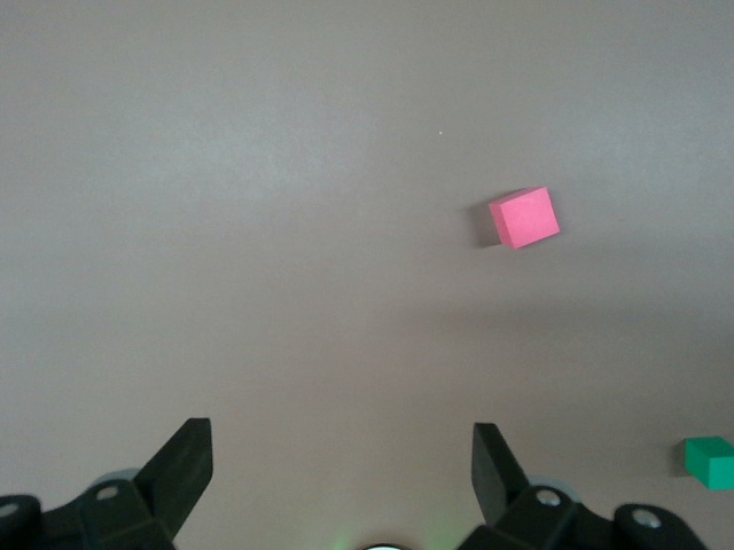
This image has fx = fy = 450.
the red cube at (525, 219) distance from lens:
55 centimetres
the green cube at (711, 461) distance from lens:
61 centimetres
the spot at (197, 152) distance from lens:
61 centimetres
the spot at (174, 260) distance from lens:
64 centimetres
the spot at (670, 376) distance from lens:
64 centimetres
the spot at (86, 117) distance from lens:
60 centimetres
the spot at (618, 91) depth (from camera):
57 centimetres
